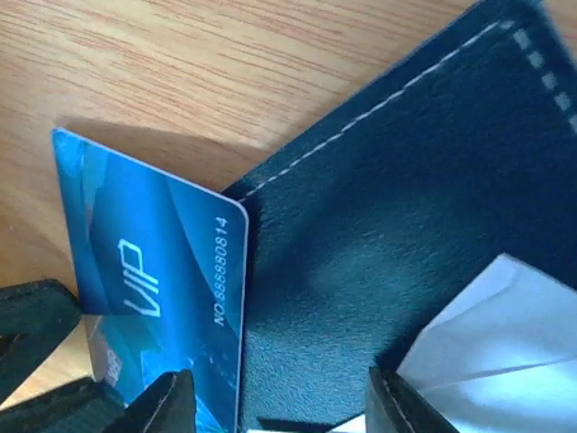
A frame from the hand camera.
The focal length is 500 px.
Prompt: To centre the card holder located at 478,153 in the photo, should the card holder located at 478,153 be slid right or left, as seen from the camera?
[A] left
[B] right
Response: A

Prompt: To make the centring error on the blue card marked VIP worse, should the camera be rotated left or right?
[A] left
[B] right
Response: B

